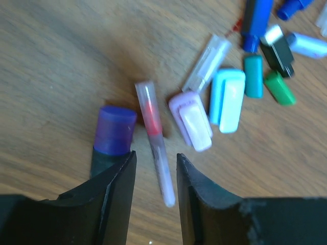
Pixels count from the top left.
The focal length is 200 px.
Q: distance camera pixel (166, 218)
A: 8.1 in.
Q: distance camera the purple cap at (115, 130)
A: 5.4 in.
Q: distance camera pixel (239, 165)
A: 7.6 in.
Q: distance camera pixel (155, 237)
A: 8.5 in.
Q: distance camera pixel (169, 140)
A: 6.6 in.
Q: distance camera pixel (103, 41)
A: 5.0 in.
